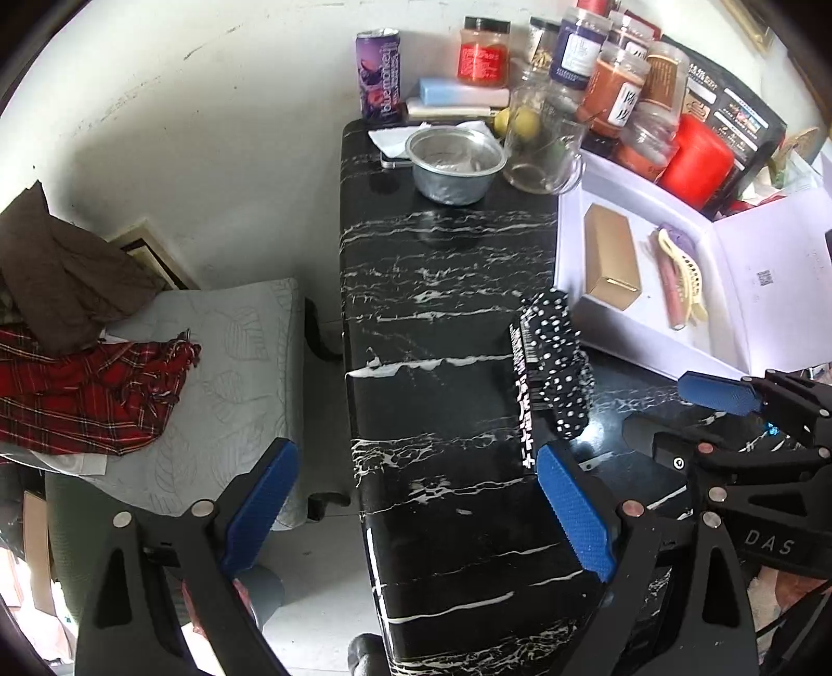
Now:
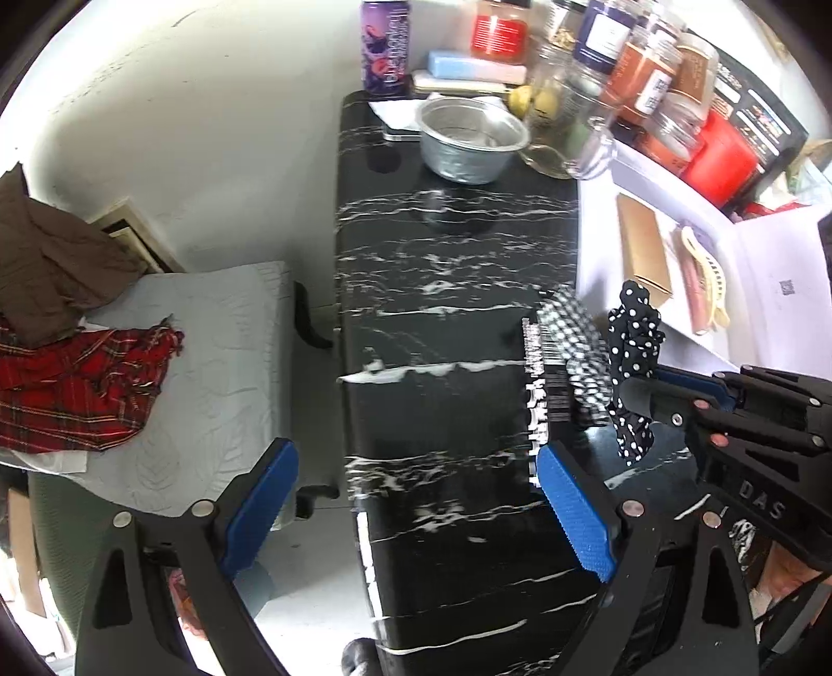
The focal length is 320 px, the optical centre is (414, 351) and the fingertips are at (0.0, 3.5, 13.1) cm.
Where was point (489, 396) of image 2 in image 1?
[472, 386]
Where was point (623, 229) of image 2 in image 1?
[593, 236]
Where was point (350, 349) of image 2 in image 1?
[354, 349]
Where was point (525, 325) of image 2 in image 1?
[511, 330]
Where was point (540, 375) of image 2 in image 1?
[523, 371]
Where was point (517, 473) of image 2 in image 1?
[498, 453]
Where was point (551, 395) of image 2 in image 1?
[533, 388]
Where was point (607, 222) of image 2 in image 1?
[576, 231]
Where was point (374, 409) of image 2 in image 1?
[374, 399]
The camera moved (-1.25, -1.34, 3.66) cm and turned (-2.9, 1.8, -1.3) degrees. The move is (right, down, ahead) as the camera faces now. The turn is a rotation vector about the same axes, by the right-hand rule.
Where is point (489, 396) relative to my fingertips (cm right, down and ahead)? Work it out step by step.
Match in image 1: (472, 386)
Lens distortion: small
Corrected for the turn = (472, 386) rotated by (2.9, -1.8, 1.3) degrees = (461, 371)
Disparity in x = 461 - 489 = -28 px
Pixels from centre = 461 - 414 = 47 px
Depth = (focal length * move right - pixels from centre * move ahead) / disparity = (320 * (-1.25) - 47 * 3.66) / (-28) = (-400 - 172.02) / (-28) = -572.02 / (-28) = 20.4 cm
Right of the camera = (x - centre x) * depth / focal length = (489 - 414) * 20.4 / 320 = 4.8 cm
Down from the camera = (y - centre y) * depth / focal length = (396 - 351) * 20.4 / 320 = 2.9 cm
From the fingertips = (right, down, depth) - fingertips = (4.8, 2.9, 20.4) - (0.0, 3.5, 13.1) = (4.8, -0.6, 7.3) cm
Would closing now pinch that exact spot? no
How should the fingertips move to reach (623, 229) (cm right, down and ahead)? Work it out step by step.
Match in image 1: (593, 236)
Lens distortion: too large to triangulate
Depth by eye ~ 20.5 cm
Right of the camera ~ 17.0 cm
Down from the camera ~ -9.9 cm
From the fingertips = (right, down, depth) - fingertips = (17.0, -9.9, 20.5) - (0.0, 3.5, 13.1) = (17.0, -13.4, 7.4) cm
Would closing now pinch that exact spot? no
